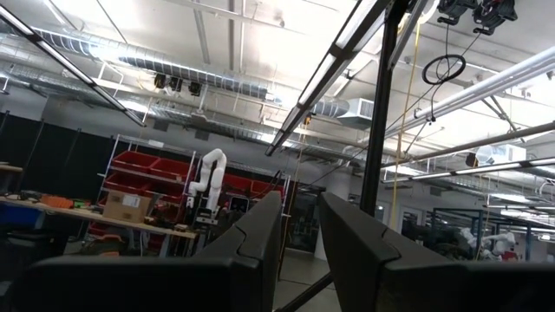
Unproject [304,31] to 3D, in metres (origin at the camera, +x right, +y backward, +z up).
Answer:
(0.278, -3.047, 1.383)

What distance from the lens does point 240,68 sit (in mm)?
3978

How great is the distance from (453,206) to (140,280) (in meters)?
6.411

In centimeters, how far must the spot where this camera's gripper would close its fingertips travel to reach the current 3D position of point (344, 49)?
206.7

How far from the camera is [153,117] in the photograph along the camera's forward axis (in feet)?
17.320

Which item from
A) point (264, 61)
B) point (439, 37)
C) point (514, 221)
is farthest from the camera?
point (514, 221)

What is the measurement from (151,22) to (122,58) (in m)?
0.763

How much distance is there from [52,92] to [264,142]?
3.848 m

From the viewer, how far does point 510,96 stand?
3.350 meters

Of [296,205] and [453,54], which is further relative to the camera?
[296,205]

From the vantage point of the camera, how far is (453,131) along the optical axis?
4.285m

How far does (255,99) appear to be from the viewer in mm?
4709

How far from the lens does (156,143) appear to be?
4478mm

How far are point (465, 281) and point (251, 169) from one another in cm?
504.1

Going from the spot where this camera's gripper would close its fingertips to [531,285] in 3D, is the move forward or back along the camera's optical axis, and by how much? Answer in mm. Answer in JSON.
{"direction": "back", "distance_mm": 74}

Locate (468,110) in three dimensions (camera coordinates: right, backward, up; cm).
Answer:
(254.2, -373.4, 64.6)

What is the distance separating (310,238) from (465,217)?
2.913 m

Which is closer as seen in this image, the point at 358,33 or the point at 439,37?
the point at 358,33

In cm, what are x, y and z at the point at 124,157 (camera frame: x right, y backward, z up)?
(-226.3, -408.2, 1.9)

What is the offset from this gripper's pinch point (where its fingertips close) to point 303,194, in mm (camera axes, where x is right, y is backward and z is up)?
(462, -5483, -695)

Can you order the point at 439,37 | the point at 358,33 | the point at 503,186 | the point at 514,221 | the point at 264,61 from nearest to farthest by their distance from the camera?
the point at 358,33
the point at 439,37
the point at 264,61
the point at 514,221
the point at 503,186

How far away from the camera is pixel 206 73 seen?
12.886 ft

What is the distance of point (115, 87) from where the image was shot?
15.005 ft

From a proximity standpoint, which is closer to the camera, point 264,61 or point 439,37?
point 439,37

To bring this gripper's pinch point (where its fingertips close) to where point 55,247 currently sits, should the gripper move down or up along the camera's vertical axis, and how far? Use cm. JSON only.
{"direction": "down", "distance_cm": 77.6}

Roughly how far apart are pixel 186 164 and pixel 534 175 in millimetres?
5768

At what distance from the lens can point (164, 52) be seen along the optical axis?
13.038ft
